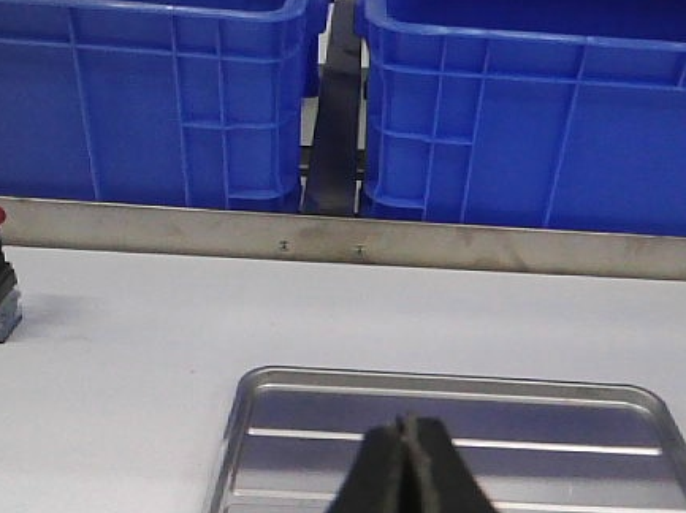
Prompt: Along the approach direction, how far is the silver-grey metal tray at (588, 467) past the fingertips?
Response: ~24.2 centimeters

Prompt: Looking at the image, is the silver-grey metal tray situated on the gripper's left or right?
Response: right

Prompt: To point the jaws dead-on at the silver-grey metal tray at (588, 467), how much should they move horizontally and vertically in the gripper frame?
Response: right: 9.6 centimeters, down: 16.5 centimeters

